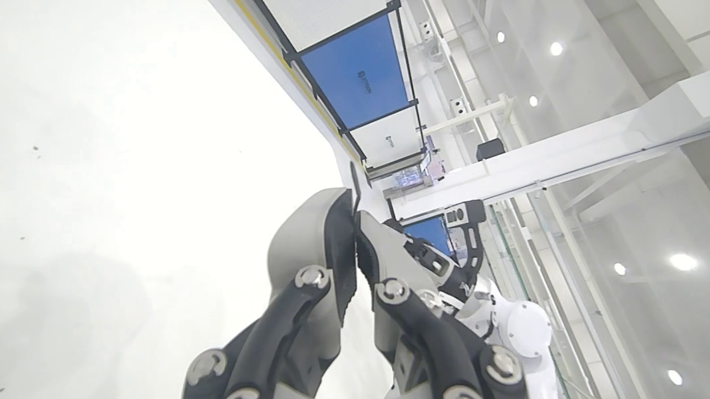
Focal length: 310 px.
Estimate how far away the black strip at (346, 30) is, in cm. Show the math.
True span: about 79.0 cm
Opposite edges: (300, 56), (399, 1)
Span in the image = sqrt((399 - 300)^2 + (56 - 1)^2) = 113 px
Depth = focal length * true span / span in the image = 310 * 79.0 / 113 = 216.7 cm
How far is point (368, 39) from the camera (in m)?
2.25
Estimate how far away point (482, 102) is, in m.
5.01
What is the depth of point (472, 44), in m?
5.04
